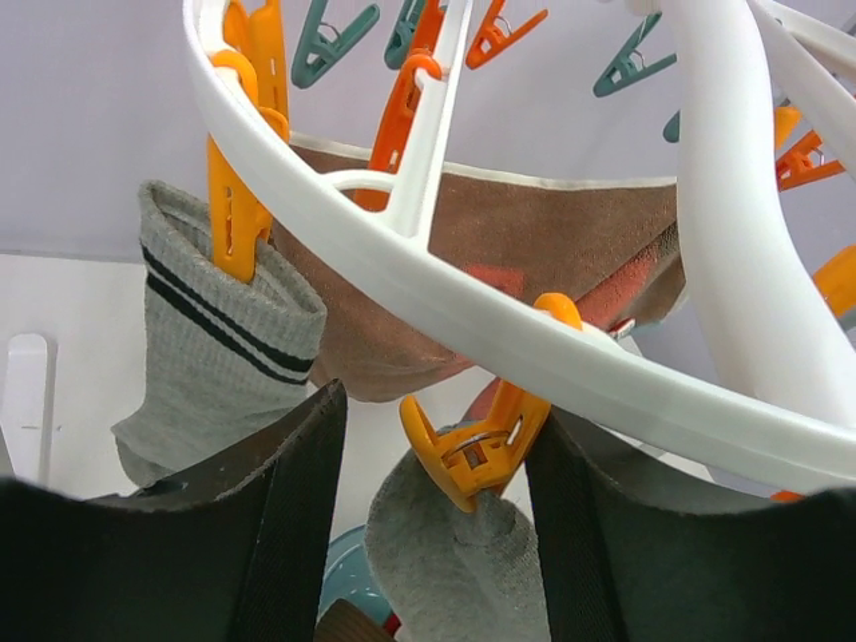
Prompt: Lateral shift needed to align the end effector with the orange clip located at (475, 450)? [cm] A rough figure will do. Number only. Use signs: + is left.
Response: -1

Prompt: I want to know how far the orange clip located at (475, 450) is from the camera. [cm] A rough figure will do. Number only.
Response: 13

